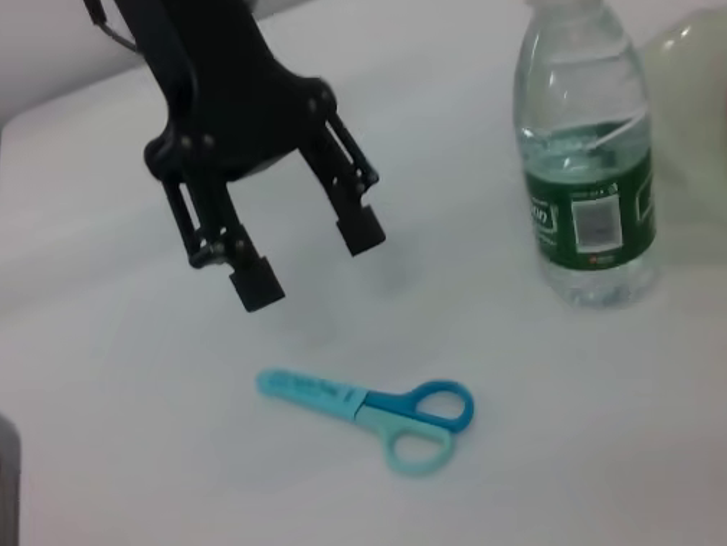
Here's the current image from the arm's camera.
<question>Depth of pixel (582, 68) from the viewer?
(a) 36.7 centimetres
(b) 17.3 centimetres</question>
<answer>(a) 36.7 centimetres</answer>
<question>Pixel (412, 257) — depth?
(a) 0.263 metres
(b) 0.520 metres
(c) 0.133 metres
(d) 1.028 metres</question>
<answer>(b) 0.520 metres</answer>
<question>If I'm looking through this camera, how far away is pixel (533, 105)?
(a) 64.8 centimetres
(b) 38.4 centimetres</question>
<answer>(b) 38.4 centimetres</answer>
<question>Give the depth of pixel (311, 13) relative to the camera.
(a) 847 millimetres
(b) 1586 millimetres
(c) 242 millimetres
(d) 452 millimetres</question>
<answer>(a) 847 millimetres</answer>
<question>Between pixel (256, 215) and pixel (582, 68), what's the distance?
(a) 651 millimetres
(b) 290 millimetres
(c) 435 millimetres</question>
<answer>(b) 290 millimetres</answer>
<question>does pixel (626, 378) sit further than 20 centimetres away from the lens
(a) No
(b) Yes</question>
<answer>(b) Yes</answer>
